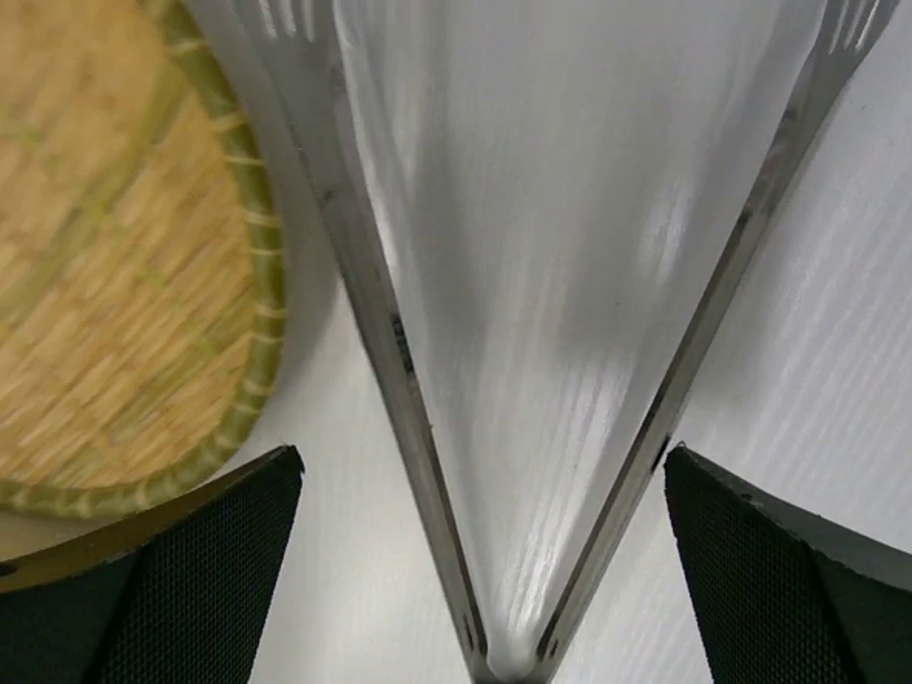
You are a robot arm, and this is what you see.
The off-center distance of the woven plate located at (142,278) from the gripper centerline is 89 millimeters to the left.
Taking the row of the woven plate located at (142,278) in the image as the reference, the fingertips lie below it.
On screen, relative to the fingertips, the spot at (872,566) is lower.
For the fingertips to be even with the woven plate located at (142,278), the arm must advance 41 millimeters.
